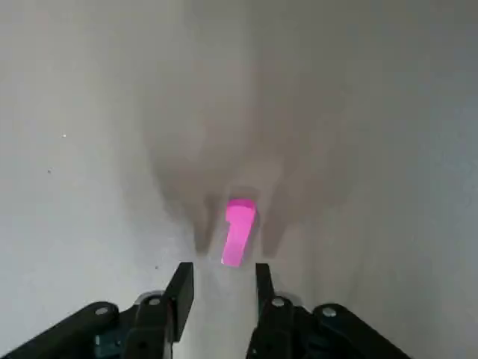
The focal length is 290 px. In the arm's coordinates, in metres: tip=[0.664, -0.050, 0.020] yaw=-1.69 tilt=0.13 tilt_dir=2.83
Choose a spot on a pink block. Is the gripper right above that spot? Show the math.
Pink block: at (241, 209)
Where the gripper would land: (226, 268)
Gap right in the picture ≈ 0.009 m
Gap up in the picture ≈ 0.035 m
Picture right, in the arm's axes = (cos(yaw), sin(yaw)) = (cos(-1.69), sin(-1.69)) = (-0.119, -0.993)
Picture up, in the arm's axes = (-sin(yaw), cos(yaw)) = (0.993, -0.119)
Move = gap right · picture right + gap up · picture up = 0.009 · (-0.119, -0.993) + 0.035 · (0.993, -0.119) = (0.034, -0.013) m
New position = tip + move = (0.664, -0.050) + (0.034, -0.013) = (0.698, -0.063) m
Length of the move = √(0.034² + (-0.013)²) = 0.036 m
Lined up (within 0.02 m)? 0.036 ≥ 0.02, so no
